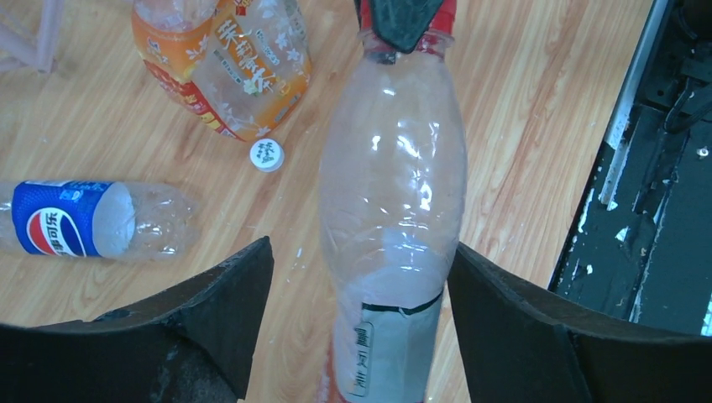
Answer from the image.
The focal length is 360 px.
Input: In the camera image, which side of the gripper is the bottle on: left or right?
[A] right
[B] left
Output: A
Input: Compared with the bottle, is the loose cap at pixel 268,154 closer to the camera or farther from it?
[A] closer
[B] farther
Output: B
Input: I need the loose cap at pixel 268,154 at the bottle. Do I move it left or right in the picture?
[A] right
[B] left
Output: A
